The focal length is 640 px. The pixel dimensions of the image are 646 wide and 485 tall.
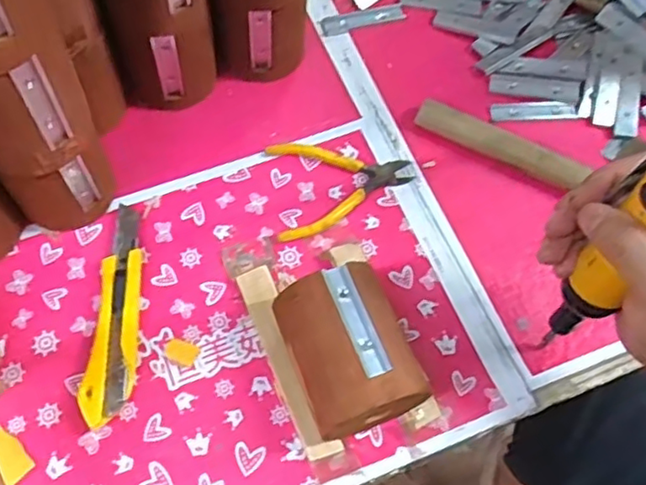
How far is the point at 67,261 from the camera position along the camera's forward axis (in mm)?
510

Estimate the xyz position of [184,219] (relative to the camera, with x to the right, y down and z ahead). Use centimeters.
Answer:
(-11.6, -1.9, 53.4)

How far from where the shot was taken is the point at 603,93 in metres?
0.585

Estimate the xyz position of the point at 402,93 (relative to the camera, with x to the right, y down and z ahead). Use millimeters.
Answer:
(73, -137, 591)

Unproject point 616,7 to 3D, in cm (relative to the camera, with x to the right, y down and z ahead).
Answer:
(27.5, -21.9, 61.0)

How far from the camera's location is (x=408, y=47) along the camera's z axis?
610 millimetres

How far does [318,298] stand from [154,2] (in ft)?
0.786

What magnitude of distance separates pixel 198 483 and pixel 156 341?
0.359 feet

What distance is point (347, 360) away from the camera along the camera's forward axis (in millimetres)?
409

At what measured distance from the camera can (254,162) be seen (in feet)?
1.827

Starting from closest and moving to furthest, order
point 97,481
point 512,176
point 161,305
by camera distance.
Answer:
1. point 97,481
2. point 161,305
3. point 512,176

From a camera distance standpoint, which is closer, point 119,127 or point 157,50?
point 157,50

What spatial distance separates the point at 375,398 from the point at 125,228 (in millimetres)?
249

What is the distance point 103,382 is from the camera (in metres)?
0.453

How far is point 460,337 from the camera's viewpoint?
0.499m

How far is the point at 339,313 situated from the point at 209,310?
4.98 inches

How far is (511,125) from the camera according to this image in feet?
1.949

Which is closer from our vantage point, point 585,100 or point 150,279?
point 150,279

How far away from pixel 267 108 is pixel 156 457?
314mm

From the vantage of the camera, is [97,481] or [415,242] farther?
[415,242]

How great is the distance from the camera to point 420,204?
1.791ft

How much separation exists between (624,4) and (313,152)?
0.325 metres

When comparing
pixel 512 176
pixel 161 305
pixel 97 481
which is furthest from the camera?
pixel 512 176
